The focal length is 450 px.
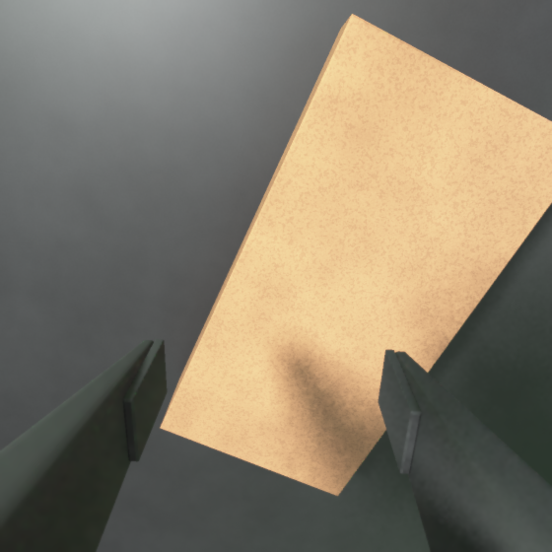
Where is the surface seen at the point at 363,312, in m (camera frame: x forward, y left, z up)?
(0.204, -0.040, -0.017)

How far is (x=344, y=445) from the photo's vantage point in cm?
23.4

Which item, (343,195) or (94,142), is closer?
(343,195)

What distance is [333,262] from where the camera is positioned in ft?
0.641

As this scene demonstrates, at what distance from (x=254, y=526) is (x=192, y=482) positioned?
2.34 inches

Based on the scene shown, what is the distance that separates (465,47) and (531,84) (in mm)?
36

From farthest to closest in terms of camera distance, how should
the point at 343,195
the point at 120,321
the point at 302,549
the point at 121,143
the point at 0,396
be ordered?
the point at 302,549, the point at 0,396, the point at 120,321, the point at 121,143, the point at 343,195

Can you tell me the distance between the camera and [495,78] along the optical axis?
20.6cm

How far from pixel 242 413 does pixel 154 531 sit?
0.572 feet

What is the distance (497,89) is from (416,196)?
0.075 m

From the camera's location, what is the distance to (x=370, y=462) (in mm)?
298

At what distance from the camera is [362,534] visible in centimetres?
32.5

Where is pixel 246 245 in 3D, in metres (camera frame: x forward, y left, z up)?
(0.194, 0.013, 0.013)

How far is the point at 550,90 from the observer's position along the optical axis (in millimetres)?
207

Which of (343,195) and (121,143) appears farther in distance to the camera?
(121,143)

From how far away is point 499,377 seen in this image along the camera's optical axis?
26.8cm

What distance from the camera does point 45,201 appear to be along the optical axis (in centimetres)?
23.8
